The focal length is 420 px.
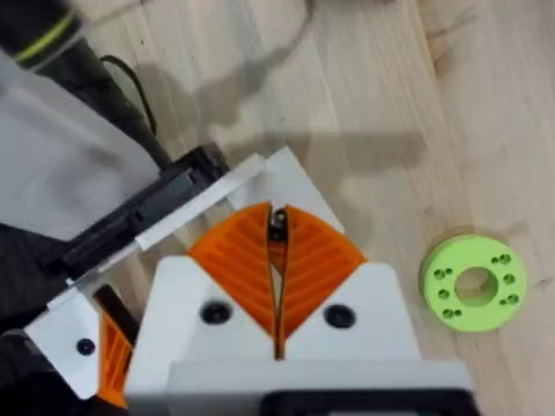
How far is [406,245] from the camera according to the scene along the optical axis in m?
0.398

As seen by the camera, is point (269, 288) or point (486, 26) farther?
point (486, 26)

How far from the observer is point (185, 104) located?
0.376 m

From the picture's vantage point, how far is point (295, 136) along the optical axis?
0.380 m

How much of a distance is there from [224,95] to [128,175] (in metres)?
0.214

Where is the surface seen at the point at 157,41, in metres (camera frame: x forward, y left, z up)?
(0.367, 0.105, 0.147)

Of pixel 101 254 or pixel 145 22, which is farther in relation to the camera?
pixel 145 22

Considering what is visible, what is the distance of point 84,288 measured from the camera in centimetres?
22.1

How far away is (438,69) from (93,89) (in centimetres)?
29.3

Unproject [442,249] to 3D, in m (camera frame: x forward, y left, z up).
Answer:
(0.382, -0.146, -0.037)

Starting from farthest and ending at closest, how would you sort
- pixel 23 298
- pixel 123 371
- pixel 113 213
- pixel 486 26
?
pixel 23 298
pixel 486 26
pixel 123 371
pixel 113 213

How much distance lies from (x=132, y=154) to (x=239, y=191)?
5.1 cm

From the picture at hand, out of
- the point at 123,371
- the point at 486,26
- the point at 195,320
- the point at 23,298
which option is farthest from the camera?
the point at 23,298

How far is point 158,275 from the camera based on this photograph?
14.9 cm

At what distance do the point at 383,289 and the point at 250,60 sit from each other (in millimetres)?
282

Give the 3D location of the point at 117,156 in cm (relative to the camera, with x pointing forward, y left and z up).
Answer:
(16.8, 6.4, 2.1)

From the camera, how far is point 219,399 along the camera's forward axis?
0.101m

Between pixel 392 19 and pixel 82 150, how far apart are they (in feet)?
0.992

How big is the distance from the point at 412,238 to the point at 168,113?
9.90 inches

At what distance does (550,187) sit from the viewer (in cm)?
38.8

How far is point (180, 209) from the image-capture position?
0.632 ft

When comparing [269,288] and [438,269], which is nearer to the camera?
[269,288]

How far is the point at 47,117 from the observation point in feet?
0.435
